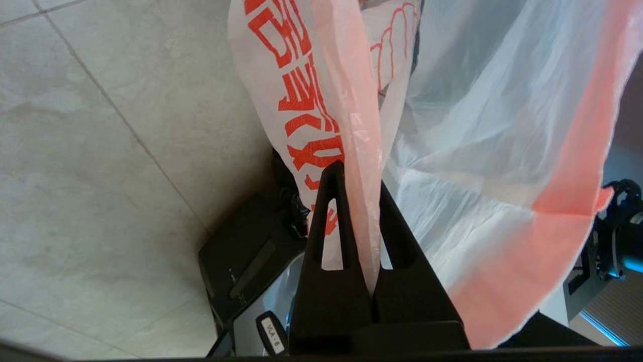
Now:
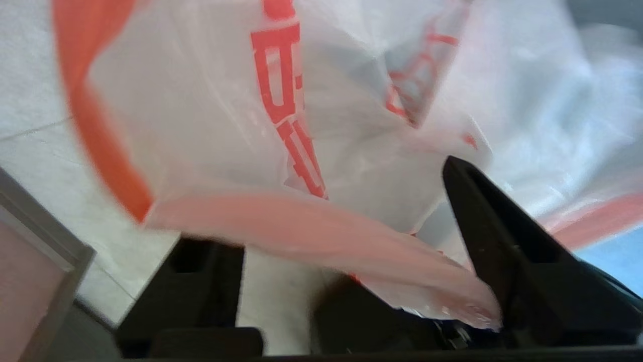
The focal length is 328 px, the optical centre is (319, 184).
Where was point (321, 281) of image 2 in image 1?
[201, 226]
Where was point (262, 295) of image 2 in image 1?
[144, 253]
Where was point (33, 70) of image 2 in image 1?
out of view
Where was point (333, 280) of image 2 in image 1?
[213, 222]
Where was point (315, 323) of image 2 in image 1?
[202, 263]
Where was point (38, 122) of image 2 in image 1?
out of view
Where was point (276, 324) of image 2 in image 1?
[167, 278]
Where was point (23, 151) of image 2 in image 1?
out of view
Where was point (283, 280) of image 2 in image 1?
[161, 233]
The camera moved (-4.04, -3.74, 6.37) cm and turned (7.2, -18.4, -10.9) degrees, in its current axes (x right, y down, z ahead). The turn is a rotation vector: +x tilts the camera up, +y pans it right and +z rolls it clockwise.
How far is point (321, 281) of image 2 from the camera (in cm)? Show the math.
In image 1: (201, 226)
Lens distortion: small
Corrected for the turn = (201, 226) rotated by (-7.2, 18.4, 10.9) degrees = (300, 252)
Parallax in y = 252 - 281 = -29 px
Pixels from centre = 252 - 184 = 68 px
Depth = (focal length * move down - pixels from centre * move ahead) / parallax = (328 * (-3.74) - 68 * 6.37) / (-29) = (-1226.72 - 433.16) / (-29) = -1659.88 / (-29) = 57.2 cm
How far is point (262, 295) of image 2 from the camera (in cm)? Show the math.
In image 1: (144, 253)
Lens distortion: small
Corrected for the turn = (144, 253) rotated by (-7.2, 18.4, 10.9) degrees = (247, 265)
Parallax in y = 265 - 295 = -30 px
Pixels from centre = 265 - 184 = 81 px
Depth = (focal length * move down - pixels from centre * move ahead) / parallax = (328 * (-3.74) - 81 * 6.37) / (-30) = (-1226.72 - 515.97) / (-30) = -1742.69 / (-30) = 58.1 cm
